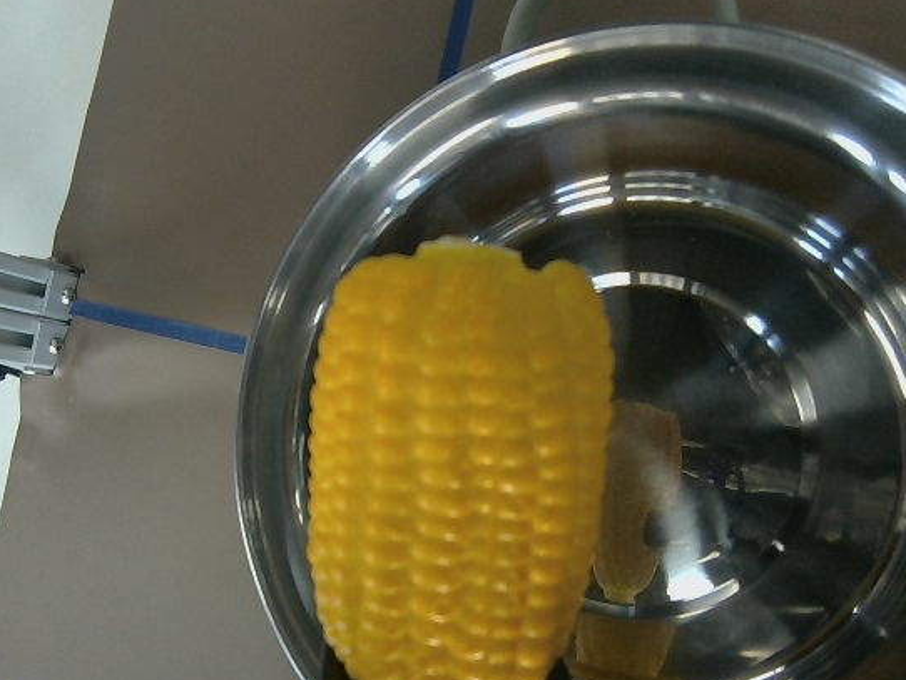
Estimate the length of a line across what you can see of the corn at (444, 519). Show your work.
Physical size ≈ 4.7 cm
Edges: (309, 512), (596, 528)
Size in pixels = √((596 - 309)² + (528 - 512)²) = 287 px
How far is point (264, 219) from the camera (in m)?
0.428
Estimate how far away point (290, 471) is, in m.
0.273
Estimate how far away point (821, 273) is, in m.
0.263
